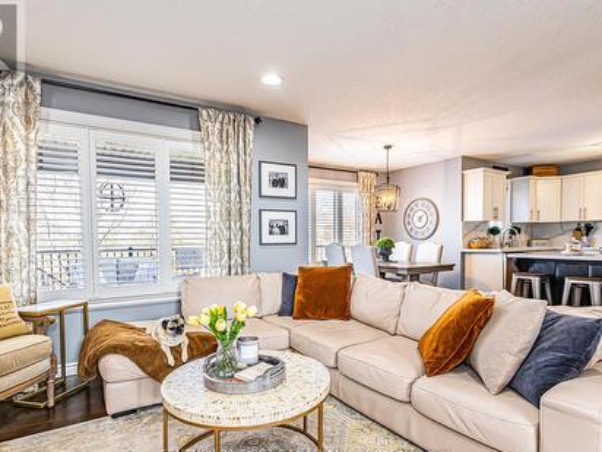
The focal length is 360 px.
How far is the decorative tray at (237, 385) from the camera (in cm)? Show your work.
Opposite edges: (203, 374), (285, 374)
Real size ≈ 39.8 cm
Size in the image = 285 − 203 = 82 px
Distance = focal length × real size / size in the image = 360 × 39.8 / 82 = 174.7 cm
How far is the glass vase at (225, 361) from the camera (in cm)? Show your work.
Opposite edges: (226, 340), (226, 377)
Real size ≈ 19.3 cm
Size in the image = 377 − 340 = 37 px
Distance = focal length × real size / size in the image = 360 × 19.3 / 37 = 187.8 cm
